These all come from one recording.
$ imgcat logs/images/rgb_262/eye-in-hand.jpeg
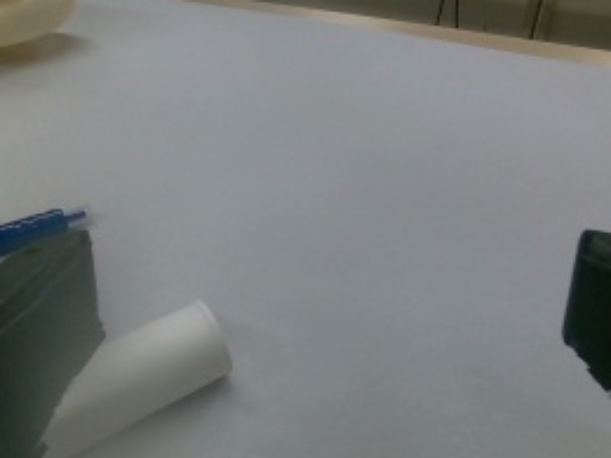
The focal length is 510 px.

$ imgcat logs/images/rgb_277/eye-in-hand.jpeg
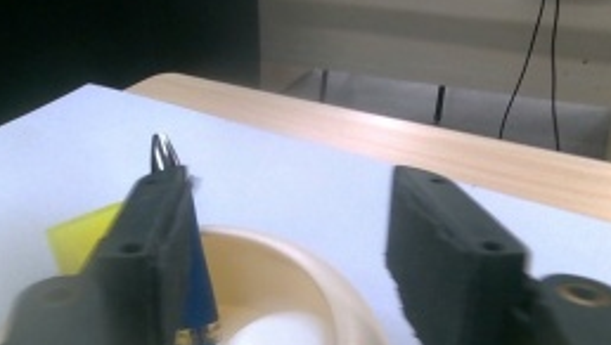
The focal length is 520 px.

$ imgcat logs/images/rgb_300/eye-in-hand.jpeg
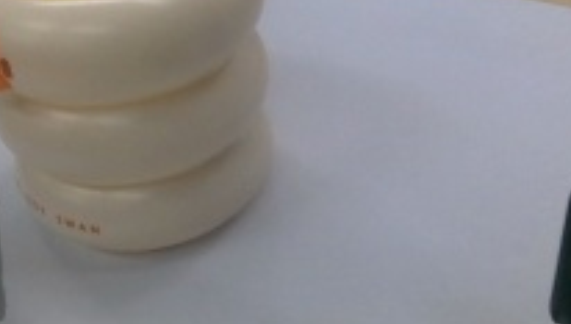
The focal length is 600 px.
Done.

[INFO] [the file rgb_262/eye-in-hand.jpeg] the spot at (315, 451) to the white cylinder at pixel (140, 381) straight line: 52 mm.
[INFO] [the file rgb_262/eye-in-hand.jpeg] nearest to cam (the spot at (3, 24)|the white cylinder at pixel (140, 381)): The white cylinder at pixel (140, 381).
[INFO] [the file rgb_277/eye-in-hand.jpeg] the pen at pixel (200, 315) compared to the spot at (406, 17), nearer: The pen at pixel (200, 315).
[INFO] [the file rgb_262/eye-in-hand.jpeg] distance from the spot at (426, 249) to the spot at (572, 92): 192 mm.
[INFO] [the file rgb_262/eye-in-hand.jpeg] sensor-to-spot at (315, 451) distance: 143 mm.
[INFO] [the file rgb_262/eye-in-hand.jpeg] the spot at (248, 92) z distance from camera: 331 mm.
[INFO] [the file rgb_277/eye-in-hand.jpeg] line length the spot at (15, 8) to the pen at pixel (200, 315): 1300 mm.
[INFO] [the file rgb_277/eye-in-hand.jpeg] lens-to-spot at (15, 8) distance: 1139 mm.
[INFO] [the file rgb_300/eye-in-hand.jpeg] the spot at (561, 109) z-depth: 282 mm.
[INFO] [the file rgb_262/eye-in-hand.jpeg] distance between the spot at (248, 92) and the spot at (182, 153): 83 mm.
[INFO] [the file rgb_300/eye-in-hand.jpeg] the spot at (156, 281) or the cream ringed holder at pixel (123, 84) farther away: The spot at (156, 281).
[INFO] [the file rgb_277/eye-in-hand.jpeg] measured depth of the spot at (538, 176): 374 mm.
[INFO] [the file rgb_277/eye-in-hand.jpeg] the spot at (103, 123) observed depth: 436 mm.
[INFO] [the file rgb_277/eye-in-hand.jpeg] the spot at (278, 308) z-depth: 141 mm.
